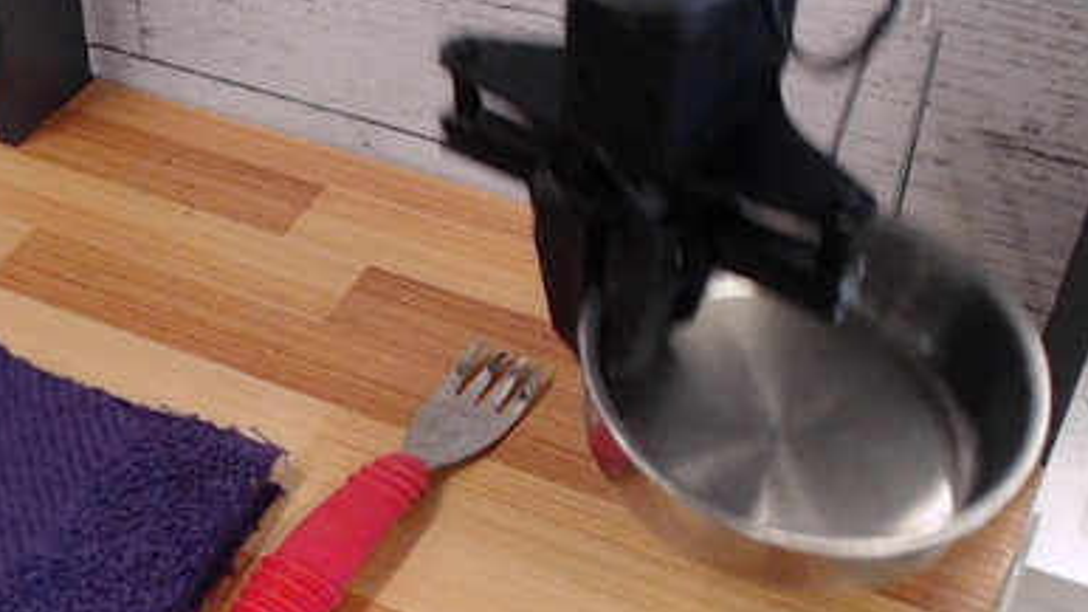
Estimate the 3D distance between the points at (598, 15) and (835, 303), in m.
0.078
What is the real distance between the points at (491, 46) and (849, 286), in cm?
9.5
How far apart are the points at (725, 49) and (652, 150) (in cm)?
2.5
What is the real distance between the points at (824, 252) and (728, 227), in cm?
2.3
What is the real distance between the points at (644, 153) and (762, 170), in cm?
2.4
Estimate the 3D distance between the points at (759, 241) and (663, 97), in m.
0.042
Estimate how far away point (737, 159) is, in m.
0.353
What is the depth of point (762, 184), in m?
0.347
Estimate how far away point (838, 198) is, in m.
0.343
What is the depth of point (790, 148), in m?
0.354
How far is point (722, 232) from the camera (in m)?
0.365
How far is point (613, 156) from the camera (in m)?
0.357
